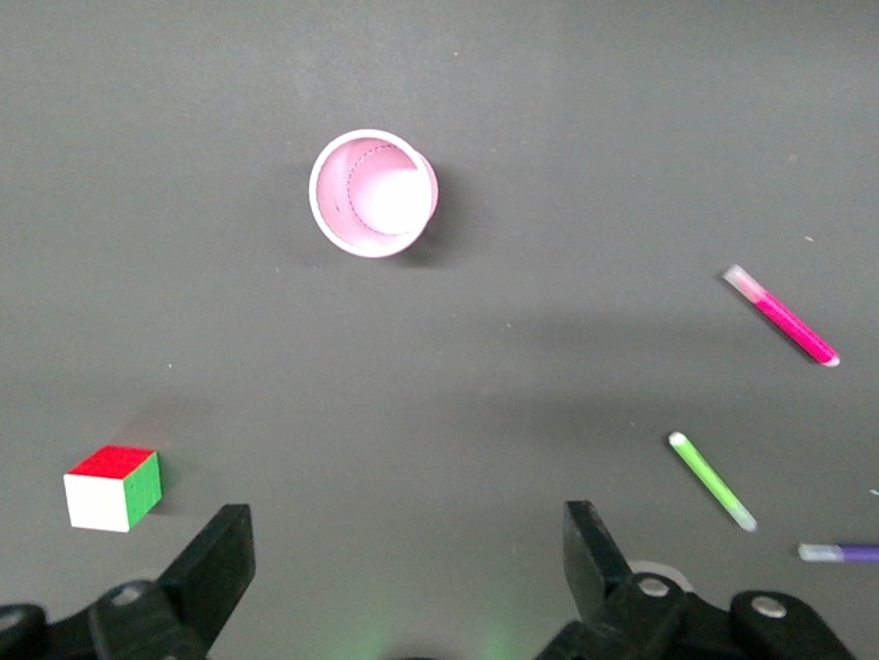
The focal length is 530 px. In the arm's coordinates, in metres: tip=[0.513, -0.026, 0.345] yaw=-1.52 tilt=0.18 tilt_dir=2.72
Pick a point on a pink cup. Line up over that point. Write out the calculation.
Pink cup: at (371, 195)
Going straight down, the gripper lands at: (464, 308)
Offset right in the picture ≈ -0.082 m
Offset up in the picture ≈ 0.105 m
Picture right, in the arm's axes = (cos(yaw), sin(yaw)) = (cos(-1.52), sin(-1.52)) = (0.051, -0.999)
Picture up, in the arm's axes = (-sin(yaw), cos(yaw)) = (0.999, 0.051)
Move = offset right · picture right + offset up · picture up = -0.082 · (0.051, -0.999) + 0.105 · (0.999, 0.051) = (0.101, 0.087) m
Target = tip + move = (0.513, -0.026) + (0.101, 0.087) = (0.614, 0.061) m
Distance to move = √(0.101² + 0.087²) = 0.133 m
Already lined up (within 0.02 m)? 0.133 ≥ 0.02, so no
